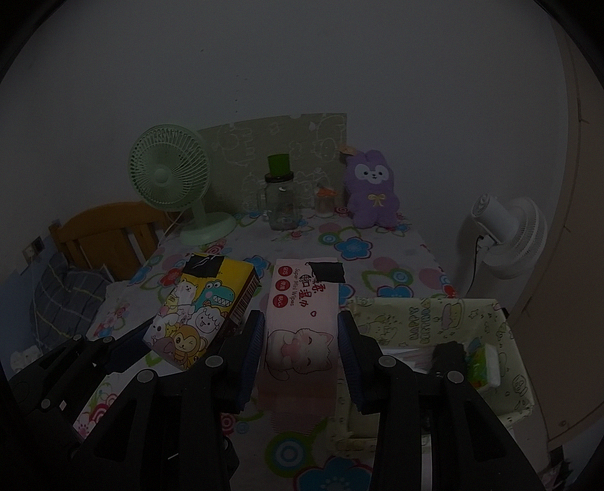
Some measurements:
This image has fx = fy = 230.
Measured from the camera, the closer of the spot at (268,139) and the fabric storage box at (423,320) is the fabric storage box at (423,320).
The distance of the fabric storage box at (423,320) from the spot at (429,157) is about twenty-three inches.
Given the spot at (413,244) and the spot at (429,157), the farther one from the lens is the spot at (429,157).
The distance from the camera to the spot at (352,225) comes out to twenty-three inches.
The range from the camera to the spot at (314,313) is five inches.
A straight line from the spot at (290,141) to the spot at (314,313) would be twenty-four inches long.
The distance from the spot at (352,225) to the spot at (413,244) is seven inches.
